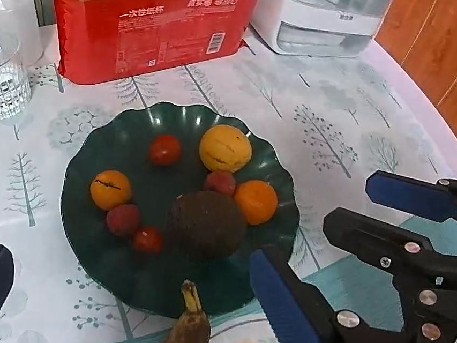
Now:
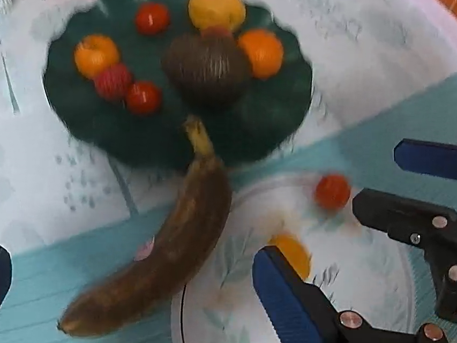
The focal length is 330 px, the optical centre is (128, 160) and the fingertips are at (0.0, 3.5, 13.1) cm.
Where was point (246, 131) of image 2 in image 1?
[231, 276]
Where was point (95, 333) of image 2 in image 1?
out of view
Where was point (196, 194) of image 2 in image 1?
[182, 341]
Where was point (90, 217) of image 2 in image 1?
[94, 336]
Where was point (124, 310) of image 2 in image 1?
out of view
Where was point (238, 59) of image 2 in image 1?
[236, 215]
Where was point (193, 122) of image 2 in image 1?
[188, 285]
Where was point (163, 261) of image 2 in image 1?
out of view
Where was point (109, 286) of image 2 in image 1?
out of view
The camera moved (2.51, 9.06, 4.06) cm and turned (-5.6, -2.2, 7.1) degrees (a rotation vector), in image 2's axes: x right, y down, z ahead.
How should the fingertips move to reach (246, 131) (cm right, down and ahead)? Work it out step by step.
Same point in image 1: (231, 276)
Lens distortion: too large to triangulate
Depth ≈ 25.0 cm
Right of the camera ≈ 9.4 cm
Down from the camera ≈ -2.3 cm
Offset = (right, down, depth) − fingertips = (9.4, -2.3, 25.0) − (0.0, 3.5, 13.1) = (9.4, -5.8, 11.9) cm
Is that point where the fingertips would close? no
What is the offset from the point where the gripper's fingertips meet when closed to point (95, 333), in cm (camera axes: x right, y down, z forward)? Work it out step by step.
Same point in image 1: out of view, so can't triangulate
Depth ≈ 17.7 cm
Right of the camera ≈ -2.0 cm
Down from the camera ≈ 10.3 cm
Offset = (right, down, depth) − fingertips = (-2.0, 10.3, 17.7) − (0.0, 3.5, 13.1) = (-2.0, 6.8, 4.6) cm
Is that point where the fingertips would close? no
